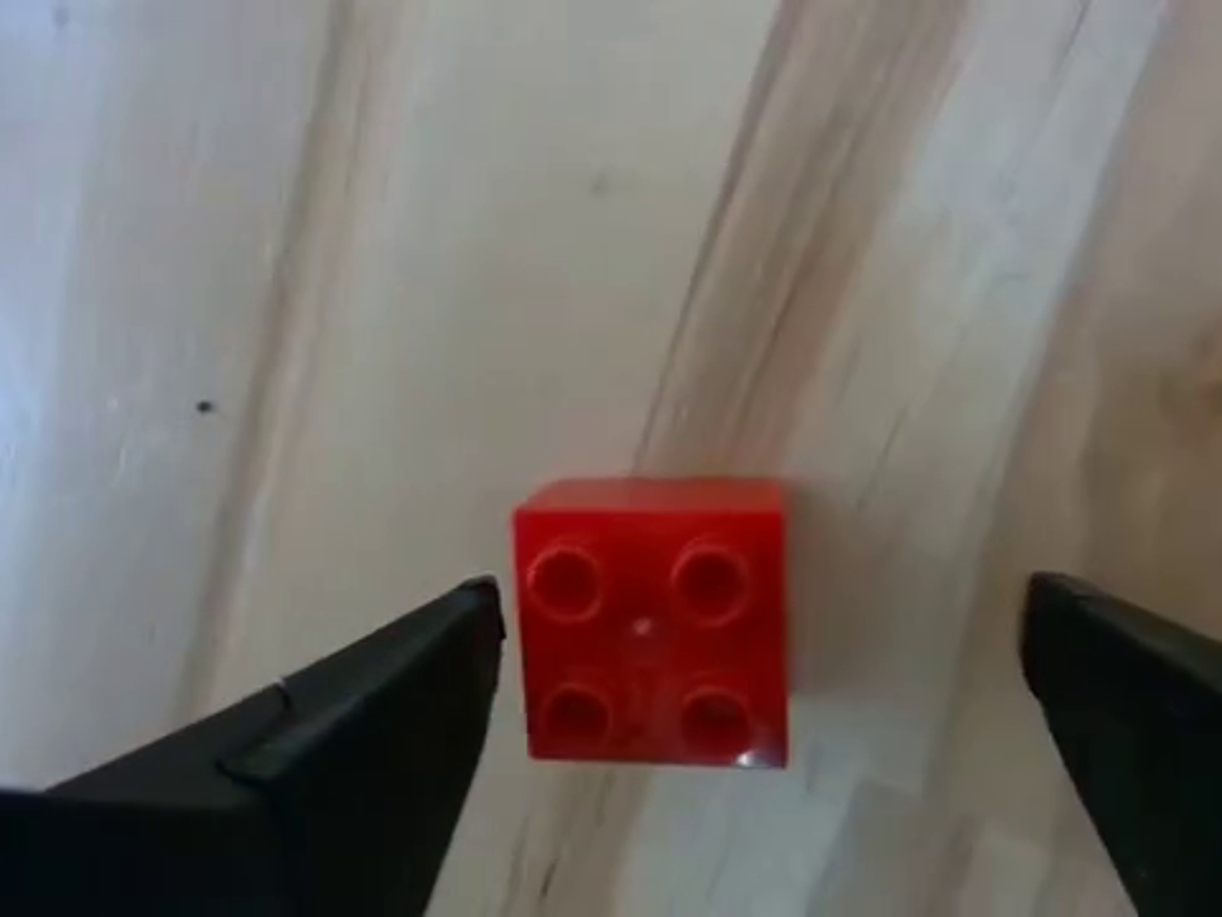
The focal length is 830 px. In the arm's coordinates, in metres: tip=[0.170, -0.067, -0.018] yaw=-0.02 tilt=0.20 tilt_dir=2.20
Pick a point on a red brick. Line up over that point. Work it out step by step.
Red brick: at (647, 655)
Where the gripper would land: (773, 610)
Gap right in the picture ≈ -0.011 m
Gap up in the picture ≈ 0.005 m (as if seen from straight overhead; perspective puts the point's pixel below the landing spot)
Picture right, in the arm's axes = (cos(yaw), sin(yaw)) = (cos(-0.02), sin(-0.02)) = (1.000, -0.020)
Picture up, in the arm's axes = (-sin(yaw), cos(yaw)) = (0.020, 1.000)
Move = gap right × picture right + gap up × picture up = -0.011 × (1.000, -0.020) + 0.005 × (0.020, 1.000) = (-0.011, 0.005) m
New position = tip + move = (0.170, -0.067) + (-0.011, 0.005) = (0.159, -0.062) m
Distance to move = √((-0.011)² + 0.005²) = 0.012 m
Lined up already (within 0.02 m)? 0.012 < 0.02, so yes
